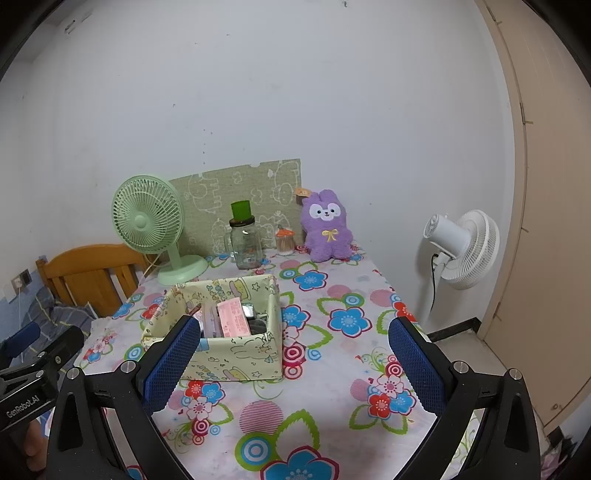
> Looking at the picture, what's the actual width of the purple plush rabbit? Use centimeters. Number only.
11.9
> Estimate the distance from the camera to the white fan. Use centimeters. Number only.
57.8
